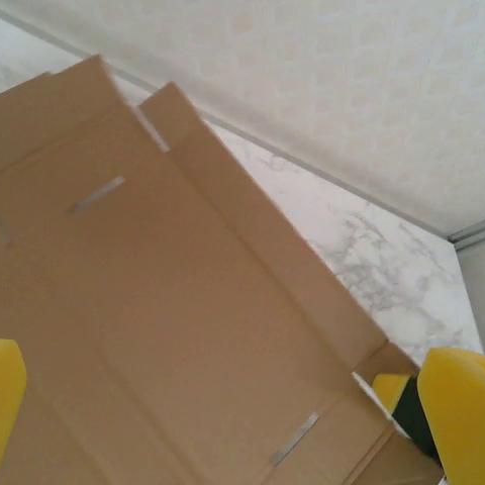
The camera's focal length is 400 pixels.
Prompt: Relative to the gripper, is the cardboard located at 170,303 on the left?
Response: Yes

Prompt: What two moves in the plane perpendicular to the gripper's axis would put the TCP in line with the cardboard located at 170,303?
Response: 4.9 centimetres to the left and 15.4 centimetres down

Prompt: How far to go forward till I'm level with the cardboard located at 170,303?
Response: Roughly 21.6 centimetres

